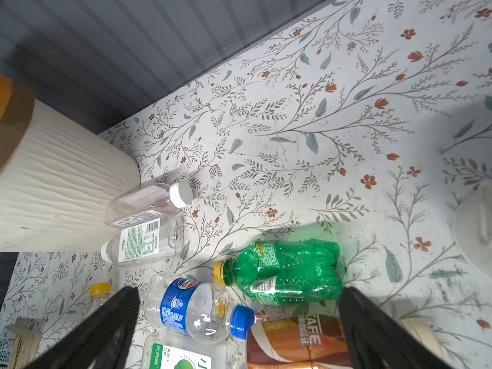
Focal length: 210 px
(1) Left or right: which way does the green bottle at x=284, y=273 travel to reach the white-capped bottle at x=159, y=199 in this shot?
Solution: left
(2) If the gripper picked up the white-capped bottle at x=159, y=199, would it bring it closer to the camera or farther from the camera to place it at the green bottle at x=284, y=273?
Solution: closer
